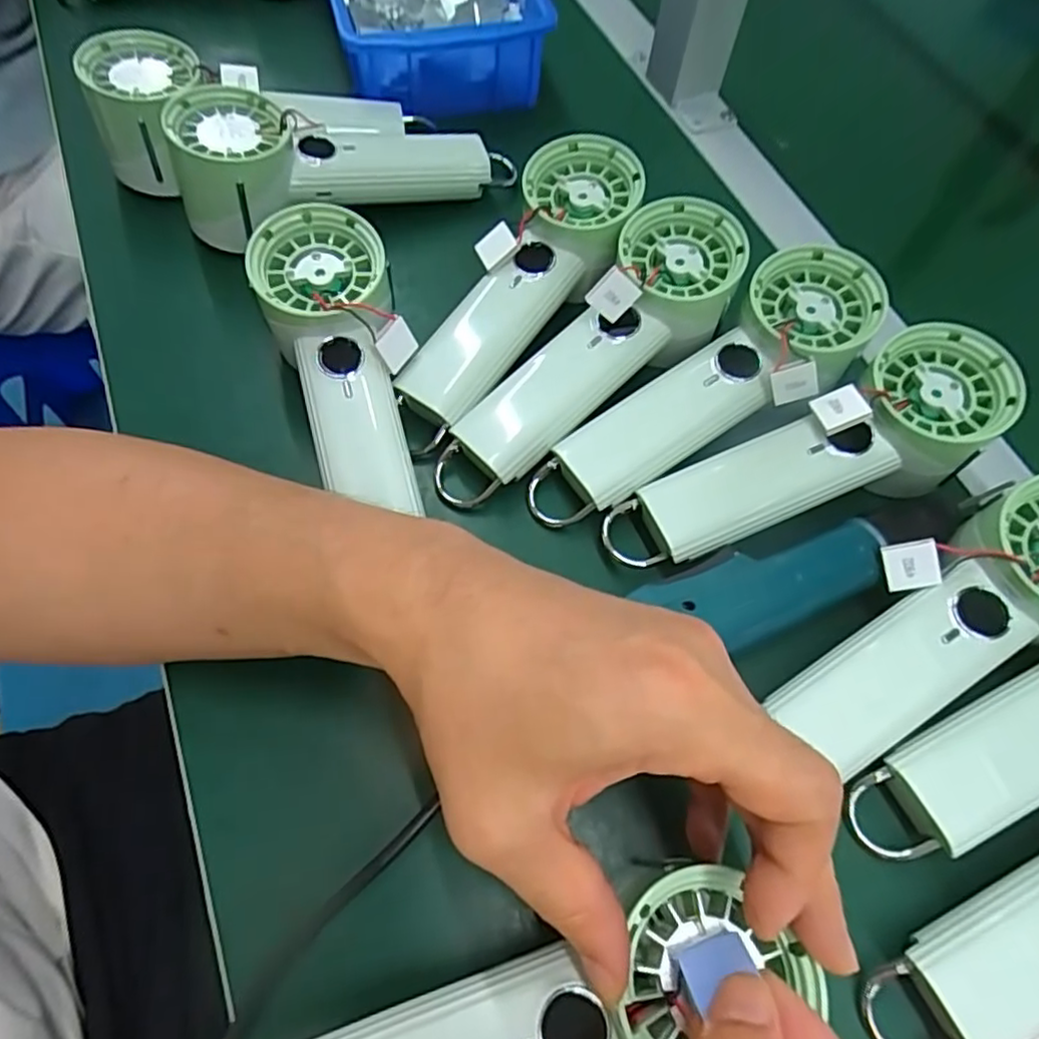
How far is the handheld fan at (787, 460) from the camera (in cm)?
31.4
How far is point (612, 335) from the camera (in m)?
0.300
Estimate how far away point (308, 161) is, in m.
0.348
